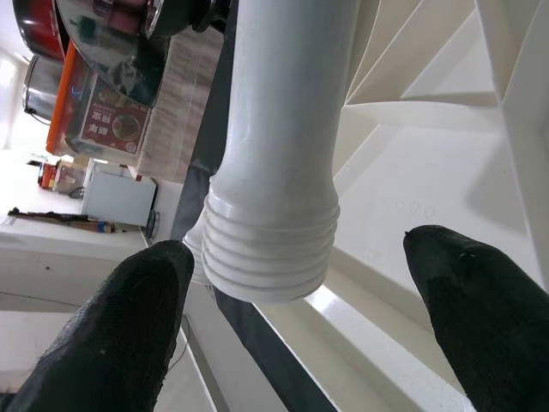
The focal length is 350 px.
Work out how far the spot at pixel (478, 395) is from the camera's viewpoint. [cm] The camera is 7.1cm from the spot at pixel (478, 395).
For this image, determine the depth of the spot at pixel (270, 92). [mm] Depth: 96mm.
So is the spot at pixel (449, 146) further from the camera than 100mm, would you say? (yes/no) Yes.
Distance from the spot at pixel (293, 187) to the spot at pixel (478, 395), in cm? About 6.4cm.
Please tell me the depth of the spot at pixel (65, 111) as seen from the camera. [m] Its depth is about 1.129m.
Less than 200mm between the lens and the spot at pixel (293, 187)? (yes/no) Yes.
